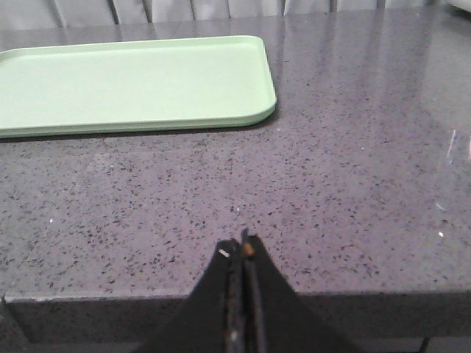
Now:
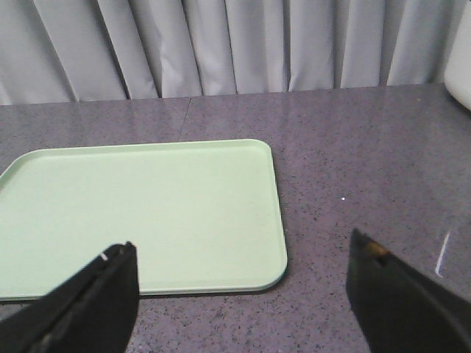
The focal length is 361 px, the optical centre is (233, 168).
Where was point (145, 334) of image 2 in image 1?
[118, 158]
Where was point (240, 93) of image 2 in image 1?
[233, 17]
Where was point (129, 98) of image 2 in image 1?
[118, 23]
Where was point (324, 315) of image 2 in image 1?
[315, 140]
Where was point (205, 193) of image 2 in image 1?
[192, 72]
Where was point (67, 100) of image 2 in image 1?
[54, 26]
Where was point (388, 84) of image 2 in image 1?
[387, 7]
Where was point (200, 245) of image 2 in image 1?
[183, 102]
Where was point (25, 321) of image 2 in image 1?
on the gripper
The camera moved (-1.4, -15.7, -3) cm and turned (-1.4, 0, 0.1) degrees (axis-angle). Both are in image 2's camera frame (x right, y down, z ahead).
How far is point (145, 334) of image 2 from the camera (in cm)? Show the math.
In image 1: (118, 158)
Lens distortion: small
Corrected for the turn = (118, 158) rotated by (1.4, 0, -0.1) degrees = (118, 149)
Disparity in y = 149 − 334 = -185 px
Pixels from centre = 149 − 168 = -19 px
Depth = (focal length × move down − pixels from centre × move ahead) ÷ disparity = (361 × (-15.7) − (-19) × (-3)) ÷ (-185) = (-5667.7 − 57) ÷ (-185) = -5724.7 ÷ (-185) = 30.9 cm
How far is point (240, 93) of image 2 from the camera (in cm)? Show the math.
In image 1: (233, 17)
Lens distortion: small
Corrected for the turn = (233, 17) rotated by (1.4, 0, -0.1) degrees = (233, 7)
Disparity in y = 7 − 93 = -86 px
Pixels from centre = 7 − 168 = -161 px
Depth = (focal length × move down − pixels from centre × move ahead) ÷ disparity = (361 × (-15.7) − (-161) × (-3)) ÷ (-86) = (-5667.7 − 483) ÷ (-86) = -6150.7 ÷ (-86) = 71.5 cm
